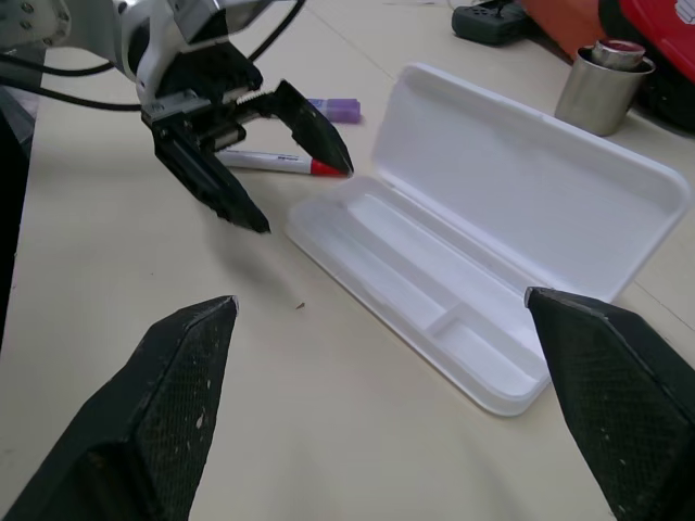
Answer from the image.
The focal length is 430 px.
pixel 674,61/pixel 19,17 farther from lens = Pixel 674,61
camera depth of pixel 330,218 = 33.1 cm
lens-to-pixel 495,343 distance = 25.1 cm
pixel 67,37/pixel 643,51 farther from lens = Pixel 643,51
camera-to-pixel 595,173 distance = 24.5 cm
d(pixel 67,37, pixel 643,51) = 51.6 cm
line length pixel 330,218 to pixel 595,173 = 18.0 cm
